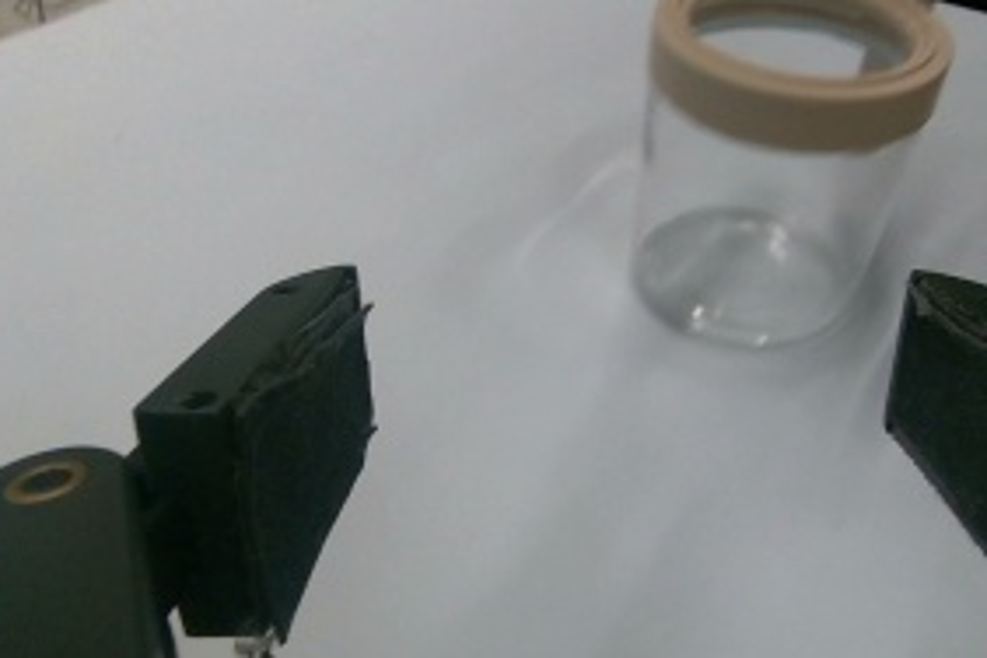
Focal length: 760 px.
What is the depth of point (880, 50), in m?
0.214
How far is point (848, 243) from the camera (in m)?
0.219
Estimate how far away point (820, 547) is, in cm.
20.2
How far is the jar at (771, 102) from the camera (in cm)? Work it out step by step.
True size ≈ 7.3 cm
Edges: (649, 64), (913, 148)
Apparent size = √((913 − 649)² + (148 − 64)²) = 277 px
Depth = focal length × true size ÷ apparent size = 760 × 7.3 ÷ 277 = 20.0 cm
